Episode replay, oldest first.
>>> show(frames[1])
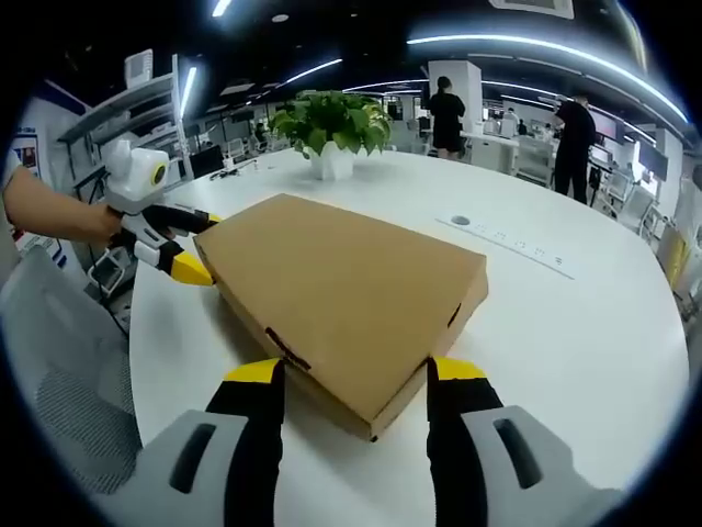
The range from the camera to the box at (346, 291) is 143 mm.
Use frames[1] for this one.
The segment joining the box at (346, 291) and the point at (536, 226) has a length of 494 mm.
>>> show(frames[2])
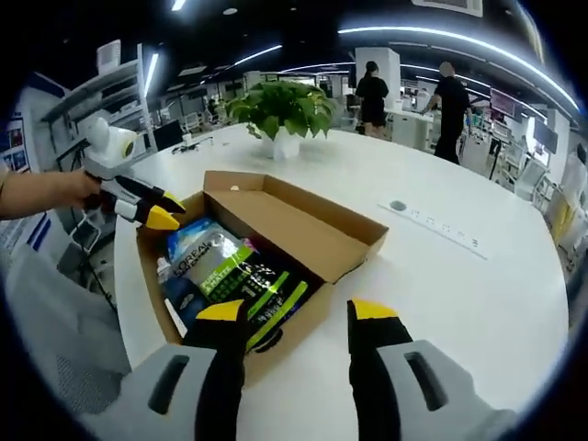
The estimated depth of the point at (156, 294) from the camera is 176 mm.
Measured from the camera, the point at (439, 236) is 314 mm away.
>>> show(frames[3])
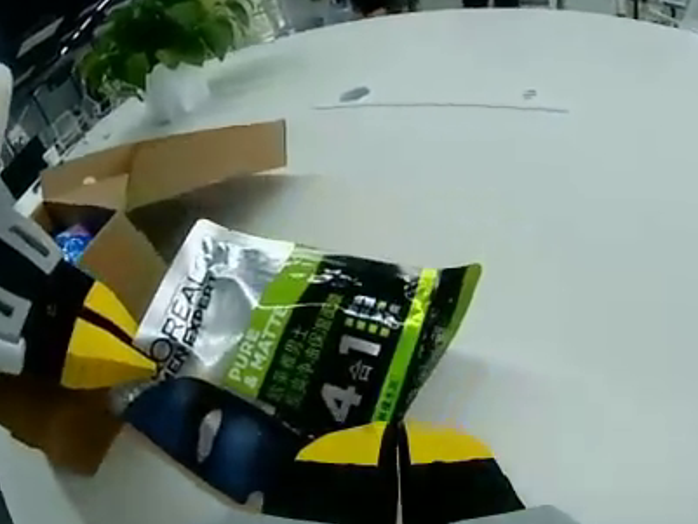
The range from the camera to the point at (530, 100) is 313 mm.
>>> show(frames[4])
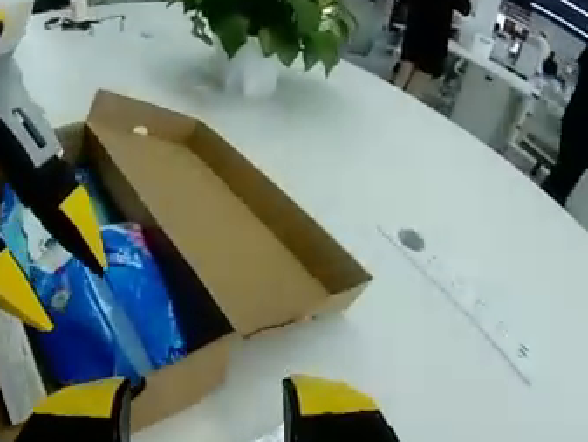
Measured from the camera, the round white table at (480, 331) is 382 mm away.
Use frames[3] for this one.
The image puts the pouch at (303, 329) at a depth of 153 mm.
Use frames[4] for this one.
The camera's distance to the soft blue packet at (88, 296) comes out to 205 mm.
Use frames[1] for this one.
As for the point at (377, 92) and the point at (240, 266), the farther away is the point at (377, 92).
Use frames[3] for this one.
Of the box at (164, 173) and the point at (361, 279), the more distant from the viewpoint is the box at (164, 173).
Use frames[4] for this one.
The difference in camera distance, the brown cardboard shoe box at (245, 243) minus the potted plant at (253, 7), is -215 mm.
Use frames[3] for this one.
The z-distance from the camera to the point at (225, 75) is 833 mm.
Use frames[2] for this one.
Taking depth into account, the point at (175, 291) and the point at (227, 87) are 7107 mm apart.
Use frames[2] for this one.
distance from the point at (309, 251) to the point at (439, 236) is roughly 294 mm
